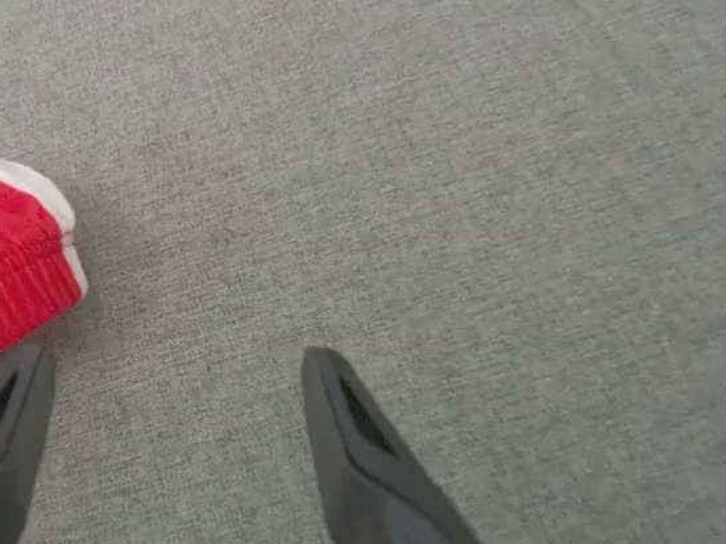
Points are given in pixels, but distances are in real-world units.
Tell me the distance between the point at (569, 493) and the point at (158, 395).
9.3 centimeters
Tell me the distance between the point at (602, 163) and the point at (569, 249).
2.7 centimeters
Tell me the distance between the point at (140, 33) and the point at (158, 358).
12.5 centimeters
Let me know the depth of the point at (569, 249).
17.5 centimeters
